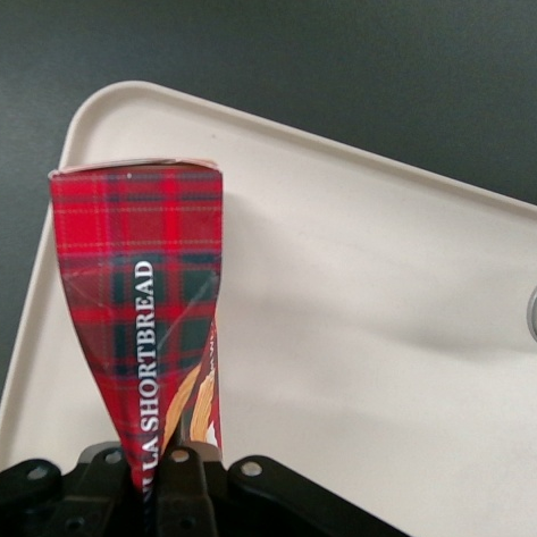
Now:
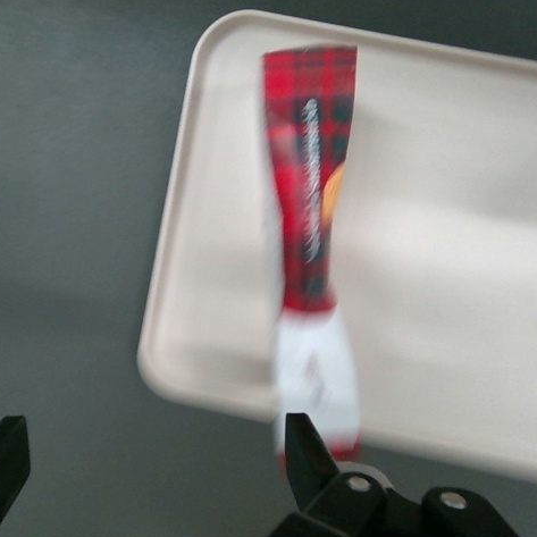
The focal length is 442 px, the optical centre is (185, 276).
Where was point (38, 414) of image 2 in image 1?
out of view
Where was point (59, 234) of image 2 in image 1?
out of view
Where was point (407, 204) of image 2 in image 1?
[321, 322]
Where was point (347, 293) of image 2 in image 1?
[252, 424]
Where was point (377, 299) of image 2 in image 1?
[286, 432]
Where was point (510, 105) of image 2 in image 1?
[428, 221]
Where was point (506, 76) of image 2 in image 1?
[423, 191]
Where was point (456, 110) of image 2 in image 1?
[374, 221]
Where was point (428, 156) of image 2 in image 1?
[344, 268]
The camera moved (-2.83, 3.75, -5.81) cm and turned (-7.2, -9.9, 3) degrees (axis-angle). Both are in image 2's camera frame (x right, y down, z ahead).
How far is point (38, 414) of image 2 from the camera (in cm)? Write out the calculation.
Match in image 1: out of view, so can't triangulate
Depth ≈ 35.4 cm
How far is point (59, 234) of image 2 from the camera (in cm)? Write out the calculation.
Match in image 1: out of view, so can't triangulate
Depth ≈ 31.6 cm
